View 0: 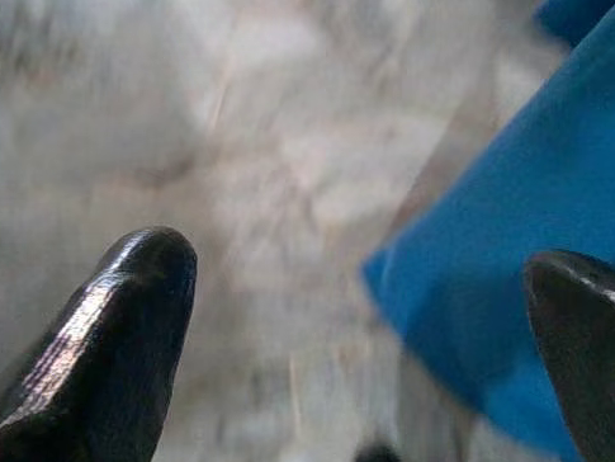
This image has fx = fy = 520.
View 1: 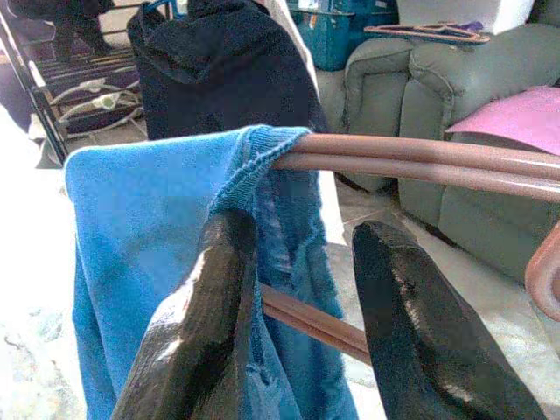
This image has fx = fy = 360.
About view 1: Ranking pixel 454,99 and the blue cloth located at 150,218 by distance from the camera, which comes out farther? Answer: pixel 454,99
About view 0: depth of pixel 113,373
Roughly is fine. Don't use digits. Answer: seven centimetres
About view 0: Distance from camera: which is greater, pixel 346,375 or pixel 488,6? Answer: pixel 488,6
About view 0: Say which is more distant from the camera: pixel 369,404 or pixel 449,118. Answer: pixel 449,118
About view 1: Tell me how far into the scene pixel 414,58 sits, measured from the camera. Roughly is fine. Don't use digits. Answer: ninety-five centimetres
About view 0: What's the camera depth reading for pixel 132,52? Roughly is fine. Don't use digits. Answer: eighty-one centimetres
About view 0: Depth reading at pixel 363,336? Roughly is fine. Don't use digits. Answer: sixty-six centimetres
